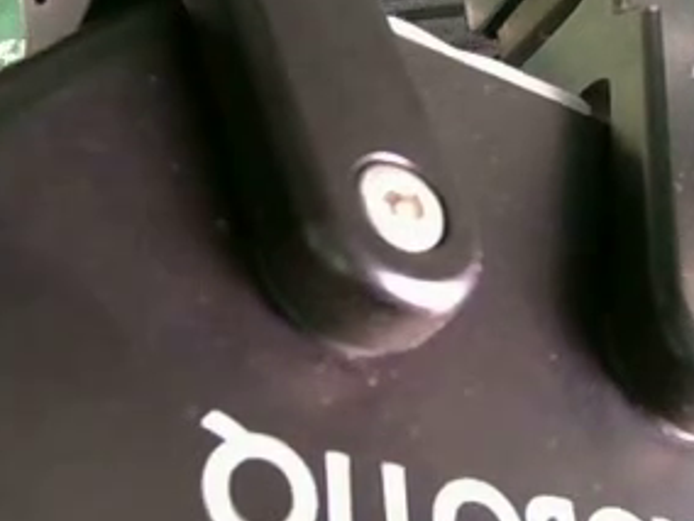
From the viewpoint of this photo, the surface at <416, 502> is 6.6 centimeters away.
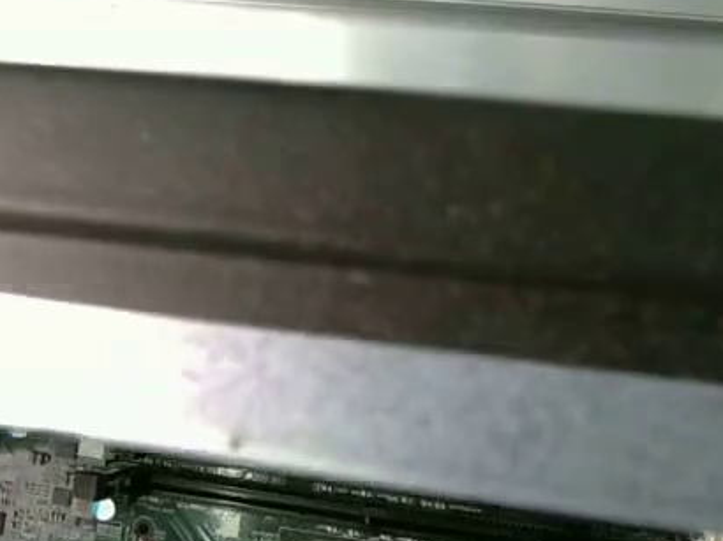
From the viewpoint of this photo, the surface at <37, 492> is 18.5 centimeters away.
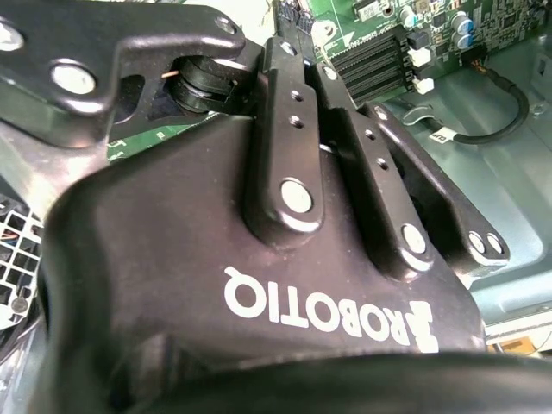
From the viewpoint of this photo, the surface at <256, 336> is 6.1 centimeters away.
